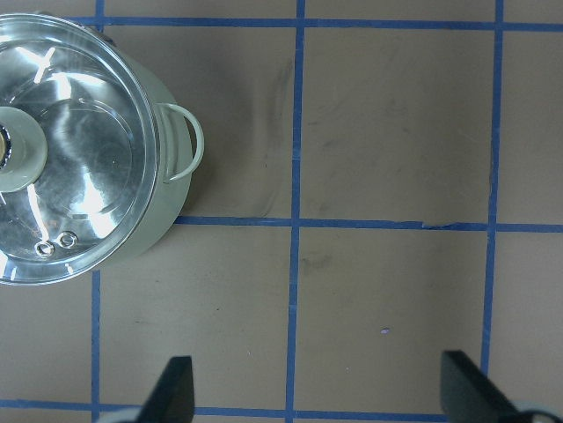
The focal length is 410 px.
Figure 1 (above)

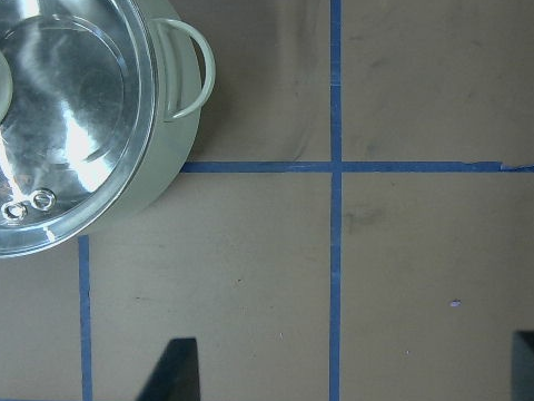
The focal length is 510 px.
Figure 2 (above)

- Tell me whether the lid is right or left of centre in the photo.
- left
